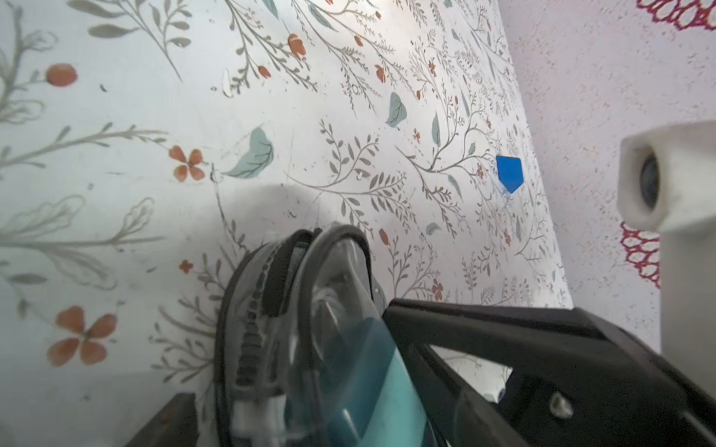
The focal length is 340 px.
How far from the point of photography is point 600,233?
1.941 ft

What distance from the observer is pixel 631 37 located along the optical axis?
548 mm

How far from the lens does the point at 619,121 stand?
56.6 centimetres

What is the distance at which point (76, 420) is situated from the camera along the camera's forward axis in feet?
0.249

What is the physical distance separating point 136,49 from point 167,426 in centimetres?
10.0

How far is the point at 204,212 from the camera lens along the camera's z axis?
4.29 inches

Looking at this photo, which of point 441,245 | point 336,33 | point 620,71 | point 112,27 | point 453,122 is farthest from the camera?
point 620,71

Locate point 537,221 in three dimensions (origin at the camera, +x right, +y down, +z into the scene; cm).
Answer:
(21.1, -0.3, 42.7)

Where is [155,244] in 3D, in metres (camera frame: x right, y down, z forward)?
(-0.058, 0.006, 0.095)

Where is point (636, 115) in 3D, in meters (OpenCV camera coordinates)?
(0.421, -0.155, 0.553)

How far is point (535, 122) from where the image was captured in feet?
2.079

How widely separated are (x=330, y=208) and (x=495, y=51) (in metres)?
0.405

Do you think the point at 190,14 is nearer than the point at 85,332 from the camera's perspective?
No

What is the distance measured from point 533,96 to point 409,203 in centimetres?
54.6

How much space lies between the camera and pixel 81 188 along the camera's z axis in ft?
0.275

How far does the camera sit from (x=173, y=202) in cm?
10.2

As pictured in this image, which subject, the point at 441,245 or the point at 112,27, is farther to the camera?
the point at 441,245

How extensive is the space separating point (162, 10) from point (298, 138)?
64mm

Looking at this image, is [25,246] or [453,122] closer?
[25,246]

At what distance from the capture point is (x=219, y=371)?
102 millimetres

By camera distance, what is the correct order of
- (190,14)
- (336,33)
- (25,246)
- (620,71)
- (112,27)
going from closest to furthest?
(25,246) < (112,27) < (190,14) < (336,33) < (620,71)

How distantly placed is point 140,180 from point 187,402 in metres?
0.058

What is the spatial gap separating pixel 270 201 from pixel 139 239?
0.048 meters
